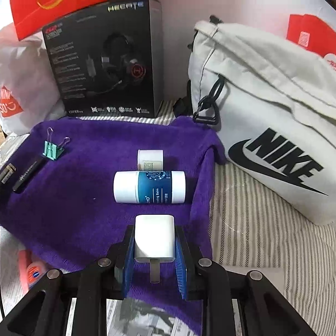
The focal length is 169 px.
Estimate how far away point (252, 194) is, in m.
0.202
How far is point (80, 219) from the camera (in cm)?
18.7
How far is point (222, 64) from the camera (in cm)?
14.7
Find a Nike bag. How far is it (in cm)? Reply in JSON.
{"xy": [275, 132], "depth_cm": 14.1}
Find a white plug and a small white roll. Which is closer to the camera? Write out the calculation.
White plug: at (155, 238), depth ≈ 10.4 cm
Small white roll: at (150, 159), depth ≈ 20.3 cm
Comparison: 10.4 < 20.3
Answer: white plug
